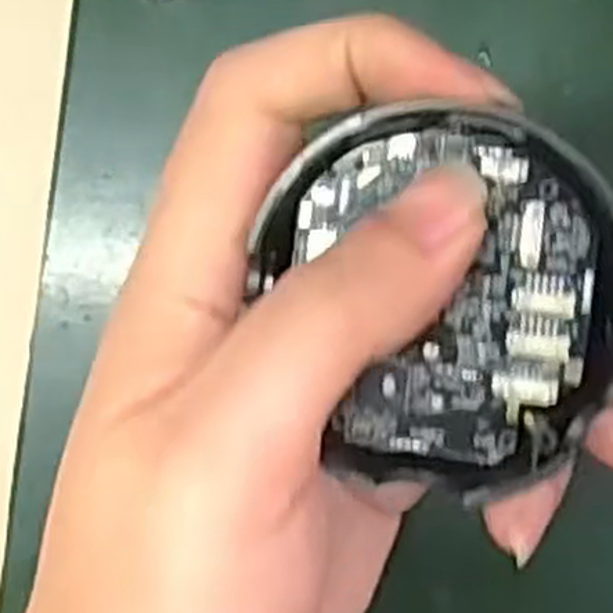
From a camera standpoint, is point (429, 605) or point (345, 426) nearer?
point (345, 426)

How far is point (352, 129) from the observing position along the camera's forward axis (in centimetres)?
18.8

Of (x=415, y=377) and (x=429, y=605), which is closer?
(x=415, y=377)

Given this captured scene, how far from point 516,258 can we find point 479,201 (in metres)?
0.016

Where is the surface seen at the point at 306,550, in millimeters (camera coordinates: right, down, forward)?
(0, 40, 180)

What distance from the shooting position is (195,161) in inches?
7.63

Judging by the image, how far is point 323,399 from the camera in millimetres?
176

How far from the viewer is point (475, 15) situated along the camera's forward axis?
0.269 meters

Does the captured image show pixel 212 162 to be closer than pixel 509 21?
Yes

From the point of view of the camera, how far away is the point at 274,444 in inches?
6.77

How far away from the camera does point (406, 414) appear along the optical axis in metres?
0.201

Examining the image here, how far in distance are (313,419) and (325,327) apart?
0.050 feet

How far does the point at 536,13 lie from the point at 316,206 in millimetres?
108

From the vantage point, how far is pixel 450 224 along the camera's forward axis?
0.185 meters

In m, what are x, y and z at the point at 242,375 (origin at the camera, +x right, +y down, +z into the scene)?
(-0.010, 0.011, 0.175)

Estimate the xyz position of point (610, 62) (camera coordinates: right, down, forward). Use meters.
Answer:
(0.080, -0.064, 0.268)

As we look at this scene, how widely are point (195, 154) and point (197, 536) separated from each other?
68mm

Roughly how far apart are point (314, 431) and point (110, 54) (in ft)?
0.488

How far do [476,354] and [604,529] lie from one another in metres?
0.098

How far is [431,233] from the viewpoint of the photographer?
184 millimetres

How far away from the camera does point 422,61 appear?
0.603 feet
